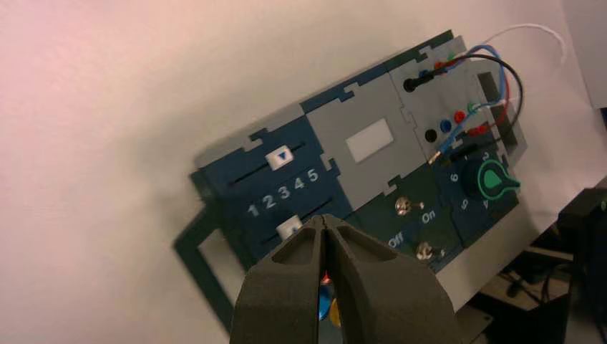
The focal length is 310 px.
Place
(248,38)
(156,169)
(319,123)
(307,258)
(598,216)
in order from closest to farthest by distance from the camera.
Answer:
(307,258), (319,123), (156,169), (248,38), (598,216)

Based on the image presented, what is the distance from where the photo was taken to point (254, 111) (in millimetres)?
343

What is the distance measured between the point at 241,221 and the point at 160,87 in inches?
6.62

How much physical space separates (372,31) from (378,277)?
388mm

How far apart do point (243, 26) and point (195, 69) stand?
0.07m

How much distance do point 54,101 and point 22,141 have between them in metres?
0.04

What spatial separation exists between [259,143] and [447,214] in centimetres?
21.3

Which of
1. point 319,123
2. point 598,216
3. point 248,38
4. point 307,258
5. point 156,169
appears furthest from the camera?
point 598,216

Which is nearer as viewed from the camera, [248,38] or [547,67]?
[248,38]

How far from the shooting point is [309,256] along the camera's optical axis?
0.306ft

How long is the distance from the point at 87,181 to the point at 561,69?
0.71 metres

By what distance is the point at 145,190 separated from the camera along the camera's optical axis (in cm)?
30.4

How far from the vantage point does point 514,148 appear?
366 millimetres

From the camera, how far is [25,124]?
0.27 meters

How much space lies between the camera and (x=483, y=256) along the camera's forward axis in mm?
460

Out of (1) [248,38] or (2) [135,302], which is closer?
(2) [135,302]

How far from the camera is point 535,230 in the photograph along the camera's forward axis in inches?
19.64

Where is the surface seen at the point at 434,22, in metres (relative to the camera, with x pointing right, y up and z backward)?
(0.186, 0.214, -0.433)

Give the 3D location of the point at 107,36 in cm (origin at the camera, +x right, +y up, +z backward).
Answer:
(-18.8, 13.3, -29.5)

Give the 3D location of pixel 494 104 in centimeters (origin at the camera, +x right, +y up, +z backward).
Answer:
(20.7, 7.5, -33.2)

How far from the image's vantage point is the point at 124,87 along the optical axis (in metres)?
0.30

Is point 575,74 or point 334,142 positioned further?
point 575,74

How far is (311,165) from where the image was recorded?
27.2 centimetres
